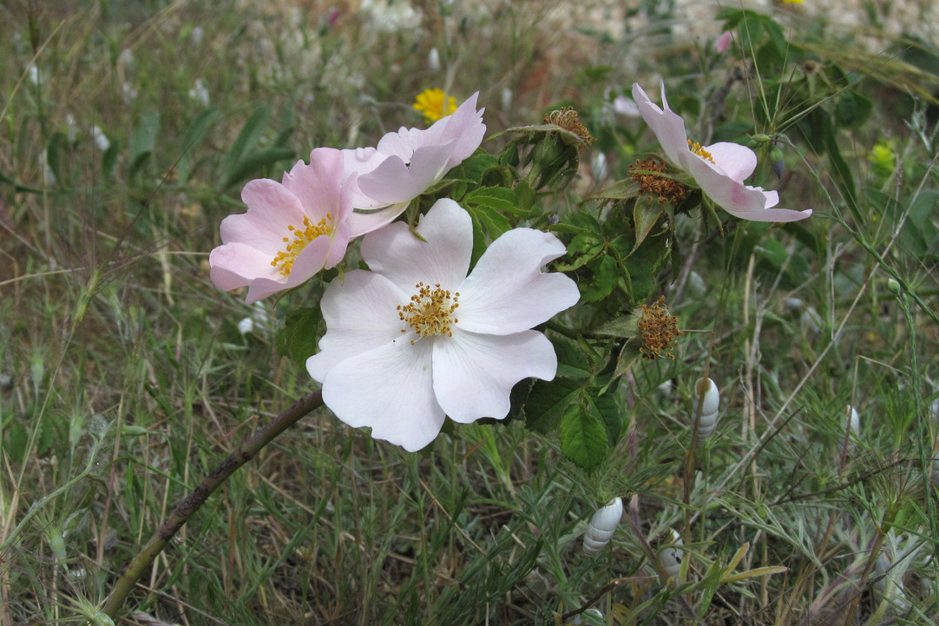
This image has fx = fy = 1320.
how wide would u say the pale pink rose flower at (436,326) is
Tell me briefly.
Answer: Just about 0.048 m.
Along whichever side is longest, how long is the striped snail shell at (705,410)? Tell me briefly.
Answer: Roughly 0.014 m at its longest.
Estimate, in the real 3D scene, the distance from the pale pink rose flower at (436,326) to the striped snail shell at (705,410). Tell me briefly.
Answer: 0.082 m or so.
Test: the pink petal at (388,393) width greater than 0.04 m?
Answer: No.
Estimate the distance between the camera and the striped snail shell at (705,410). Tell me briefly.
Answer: Maybe 0.284 m.
